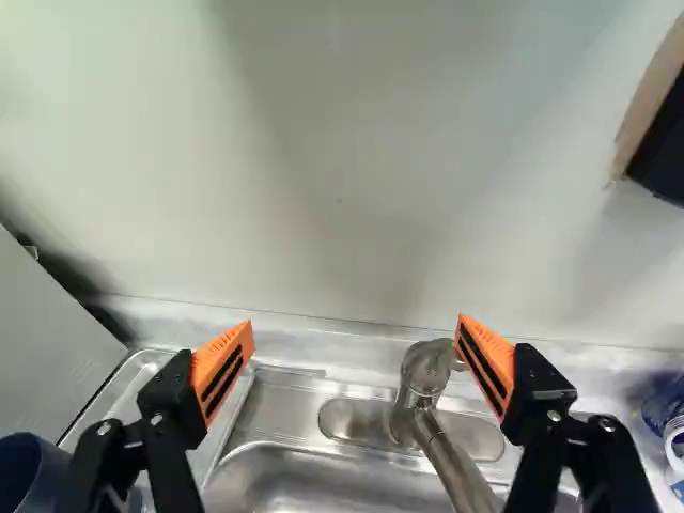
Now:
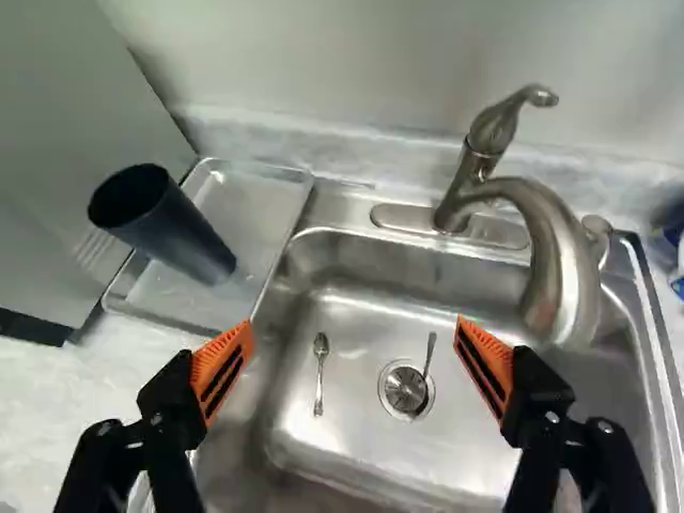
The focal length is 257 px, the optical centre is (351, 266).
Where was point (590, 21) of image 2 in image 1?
[507, 253]
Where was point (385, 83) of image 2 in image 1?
[322, 290]
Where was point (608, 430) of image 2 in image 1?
on the gripper
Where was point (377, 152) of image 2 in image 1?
[323, 343]
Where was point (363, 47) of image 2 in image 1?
[296, 266]
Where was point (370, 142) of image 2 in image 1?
[314, 336]
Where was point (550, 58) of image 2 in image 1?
[476, 277]
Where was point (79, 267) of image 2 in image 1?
out of view
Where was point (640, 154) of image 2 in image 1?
[592, 341]
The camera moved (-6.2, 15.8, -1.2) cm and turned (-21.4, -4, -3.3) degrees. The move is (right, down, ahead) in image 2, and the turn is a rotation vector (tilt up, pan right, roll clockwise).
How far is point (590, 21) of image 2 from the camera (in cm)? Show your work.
Match in image 1: (507, 253)
Lens distortion: too large to triangulate
Depth by eye ≈ 25.7 cm
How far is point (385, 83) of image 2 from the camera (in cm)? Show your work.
Match in image 1: (322, 290)
Lens distortion: small
Corrected for the turn = (322, 290) rotated by (21.4, 4, 3.3) degrees = (341, 191)
Disparity in y = 191 − 83 = 108 px
Pixels from centre = 191 − 266 = -75 px
Depth = (focal length × move down − pixels from centre × move ahead) ÷ disparity = (257 × 15.8 − (-75) × (-1.2)) ÷ 108 = (4060.6 − 90) ÷ 108 = 3970.6 ÷ 108 = 36.8 cm
